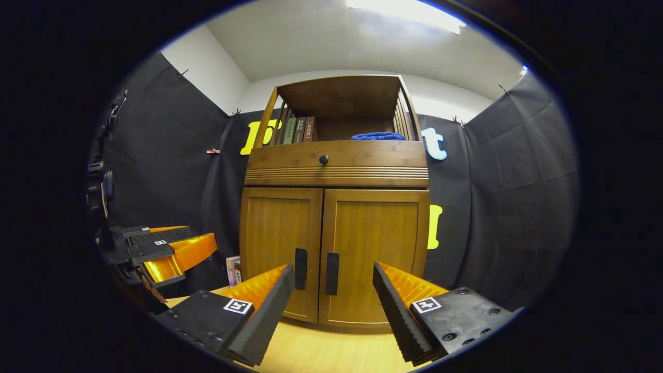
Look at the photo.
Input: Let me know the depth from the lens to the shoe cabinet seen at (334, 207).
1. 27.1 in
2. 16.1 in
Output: 2
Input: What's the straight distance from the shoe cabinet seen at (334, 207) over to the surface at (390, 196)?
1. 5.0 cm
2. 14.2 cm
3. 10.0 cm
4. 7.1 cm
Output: 2
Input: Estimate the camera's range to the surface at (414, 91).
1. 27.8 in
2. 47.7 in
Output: 2
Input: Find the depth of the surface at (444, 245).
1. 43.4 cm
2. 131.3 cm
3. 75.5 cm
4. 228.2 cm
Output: 3
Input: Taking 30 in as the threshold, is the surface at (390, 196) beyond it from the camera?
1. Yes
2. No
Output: 2
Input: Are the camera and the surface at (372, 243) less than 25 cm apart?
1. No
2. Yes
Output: 1
